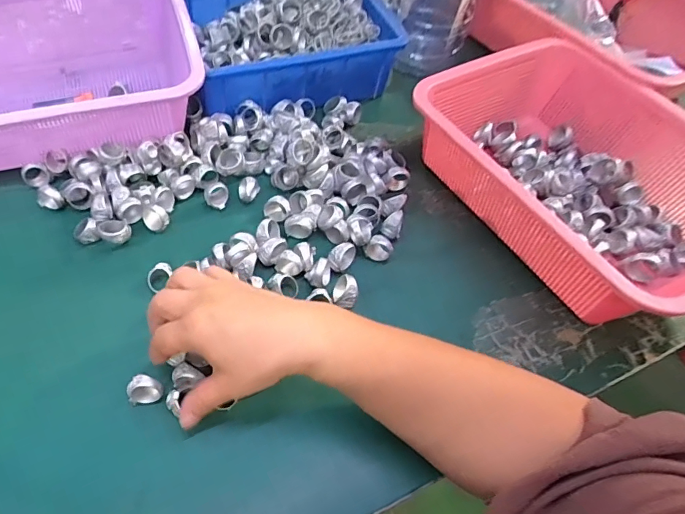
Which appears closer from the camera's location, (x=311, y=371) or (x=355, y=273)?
(x=311, y=371)

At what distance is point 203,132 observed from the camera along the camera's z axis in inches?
19.25

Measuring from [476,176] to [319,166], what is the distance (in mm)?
144

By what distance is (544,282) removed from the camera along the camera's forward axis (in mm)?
458

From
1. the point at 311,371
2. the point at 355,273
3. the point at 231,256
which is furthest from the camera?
the point at 355,273

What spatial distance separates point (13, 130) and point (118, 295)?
0.20 meters

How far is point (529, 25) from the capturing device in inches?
23.78

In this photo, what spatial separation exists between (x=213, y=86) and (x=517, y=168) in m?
0.33

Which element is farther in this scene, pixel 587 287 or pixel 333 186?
pixel 333 186

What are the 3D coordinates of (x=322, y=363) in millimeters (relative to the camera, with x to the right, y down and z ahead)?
(-14, 69, 287)

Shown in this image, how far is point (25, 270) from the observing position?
1.211 feet

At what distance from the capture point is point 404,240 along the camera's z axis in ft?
1.54

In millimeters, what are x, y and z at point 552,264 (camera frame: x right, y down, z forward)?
(171, 10, 427)

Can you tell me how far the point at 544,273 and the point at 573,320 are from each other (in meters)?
0.05

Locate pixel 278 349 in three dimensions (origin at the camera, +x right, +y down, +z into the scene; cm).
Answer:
(-4.2, 6.0, 28.2)

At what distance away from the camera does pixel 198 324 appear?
0.924ft

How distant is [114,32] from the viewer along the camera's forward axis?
56.2cm

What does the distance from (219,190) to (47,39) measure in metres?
0.32

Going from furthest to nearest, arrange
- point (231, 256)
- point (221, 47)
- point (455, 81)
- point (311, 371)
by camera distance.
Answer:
point (221, 47) → point (455, 81) → point (231, 256) → point (311, 371)

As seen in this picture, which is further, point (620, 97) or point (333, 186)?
point (620, 97)

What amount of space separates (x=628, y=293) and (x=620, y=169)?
0.641 ft

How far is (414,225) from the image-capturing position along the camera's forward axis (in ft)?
1.61

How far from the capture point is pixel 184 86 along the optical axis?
0.44 m
